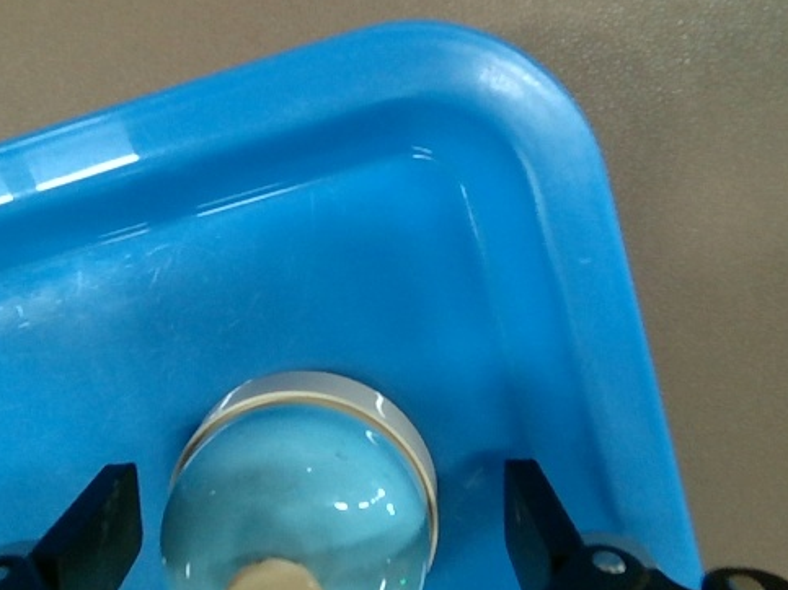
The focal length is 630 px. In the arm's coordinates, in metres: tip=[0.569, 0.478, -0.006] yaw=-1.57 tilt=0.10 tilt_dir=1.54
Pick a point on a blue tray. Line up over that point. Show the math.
Blue tray: at (376, 204)
Going straight down, the gripper lands at: (321, 473)
Error right in the image ≈ 0.016 m
Error up in the image ≈ 0.070 m
Image right, in the arm's axes = (cos(yaw), sin(yaw)) = (cos(-1.57), sin(-1.57)) = (0.001, -1.000)
Image up, in the arm's axes = (-sin(yaw), cos(yaw)) = (1.000, 0.001)
Move = error right × image right + error up × image up = 0.016 × (0.001, -1.000) + 0.070 × (1.000, 0.001) = (0.070, -0.016) m
Target = tip + move = (0.569, 0.478) + (0.070, -0.016) = (0.639, 0.462) m
Length of the move = √(0.070² + (-0.016)²) = 0.072 m
Lined up before moving (within 0.02 m)? 0.072 ≥ 0.02, so no
